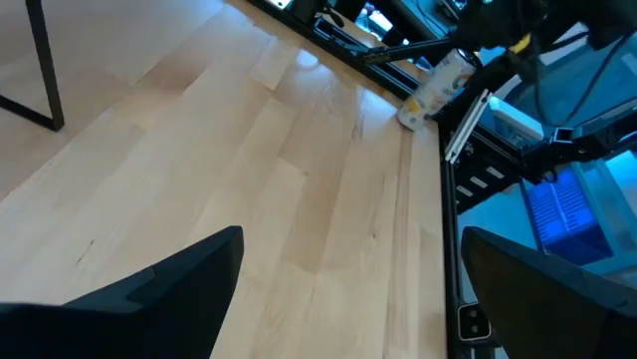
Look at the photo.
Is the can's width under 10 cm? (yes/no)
Yes
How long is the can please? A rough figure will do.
15 cm
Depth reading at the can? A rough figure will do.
52 cm
